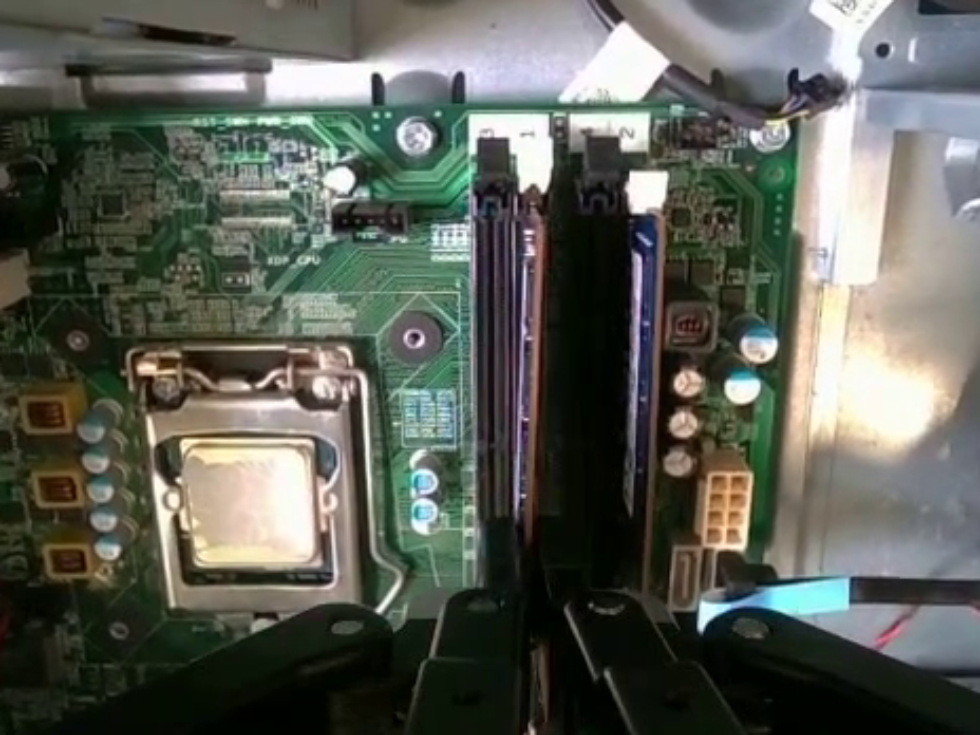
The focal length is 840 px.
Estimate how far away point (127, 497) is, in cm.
19.1
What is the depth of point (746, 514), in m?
0.180
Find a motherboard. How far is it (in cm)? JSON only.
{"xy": [153, 383], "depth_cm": 18.5}
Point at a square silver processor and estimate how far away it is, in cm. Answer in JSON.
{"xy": [252, 488], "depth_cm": 18.8}
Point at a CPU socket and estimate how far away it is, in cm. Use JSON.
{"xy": [256, 425], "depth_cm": 18.4}
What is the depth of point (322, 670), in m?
0.097
